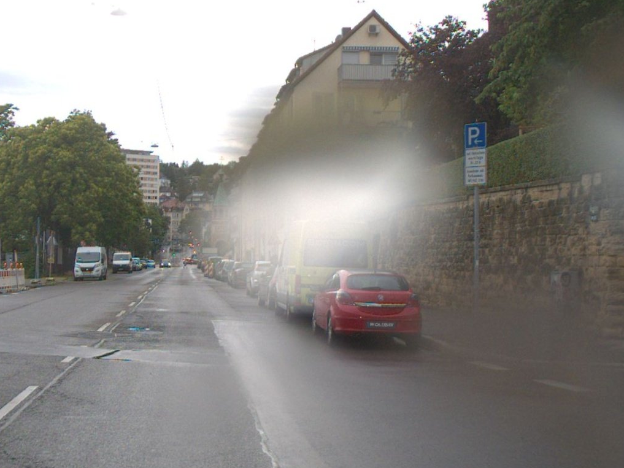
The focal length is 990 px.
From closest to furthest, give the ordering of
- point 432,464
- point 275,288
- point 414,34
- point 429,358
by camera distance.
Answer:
1. point 432,464
2. point 429,358
3. point 275,288
4. point 414,34

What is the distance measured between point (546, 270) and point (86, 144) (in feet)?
200

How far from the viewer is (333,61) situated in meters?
69.1

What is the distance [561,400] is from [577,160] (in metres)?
11.2

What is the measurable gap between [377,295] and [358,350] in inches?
46.1

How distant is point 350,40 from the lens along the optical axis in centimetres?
6931

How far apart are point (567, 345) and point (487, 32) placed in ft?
64.7

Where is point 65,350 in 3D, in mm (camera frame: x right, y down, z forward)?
(-4073, 1838, 16090)

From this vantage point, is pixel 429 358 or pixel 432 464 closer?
pixel 432 464

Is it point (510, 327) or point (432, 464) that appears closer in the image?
point (432, 464)

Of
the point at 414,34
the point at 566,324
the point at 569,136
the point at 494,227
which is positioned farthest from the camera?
the point at 414,34

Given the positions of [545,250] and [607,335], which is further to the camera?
[545,250]

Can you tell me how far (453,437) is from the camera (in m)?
8.41

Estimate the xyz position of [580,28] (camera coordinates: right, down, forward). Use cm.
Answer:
(527, -385, 2019)

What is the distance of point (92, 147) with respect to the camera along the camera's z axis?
78.0 m

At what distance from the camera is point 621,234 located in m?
18.1

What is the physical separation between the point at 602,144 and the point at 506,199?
5087 millimetres

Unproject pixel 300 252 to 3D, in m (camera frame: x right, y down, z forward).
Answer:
(-0.28, 0.42, 23.84)

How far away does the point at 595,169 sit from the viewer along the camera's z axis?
1955 centimetres

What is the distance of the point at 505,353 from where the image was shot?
16462 mm

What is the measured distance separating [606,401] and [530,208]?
42.2 feet

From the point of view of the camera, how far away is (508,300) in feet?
78.1

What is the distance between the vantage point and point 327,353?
1671 centimetres
